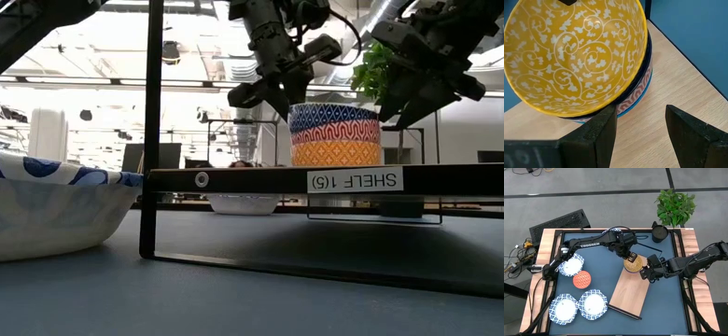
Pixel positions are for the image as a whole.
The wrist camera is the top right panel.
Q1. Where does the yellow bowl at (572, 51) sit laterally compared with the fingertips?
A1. Should be 0.069 metres to the left.

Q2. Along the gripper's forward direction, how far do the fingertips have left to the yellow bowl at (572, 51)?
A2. 0.067 metres forward.

